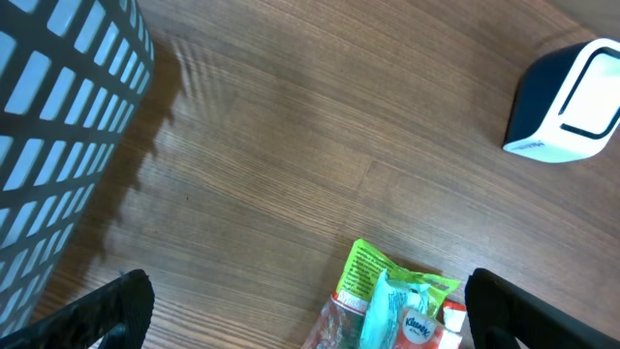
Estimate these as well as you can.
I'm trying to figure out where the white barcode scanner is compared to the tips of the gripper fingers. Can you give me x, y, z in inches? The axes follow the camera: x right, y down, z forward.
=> [10.6, -3.8, 9.1]
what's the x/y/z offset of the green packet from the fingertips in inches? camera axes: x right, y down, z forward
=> [2.4, 2.3, 9.5]
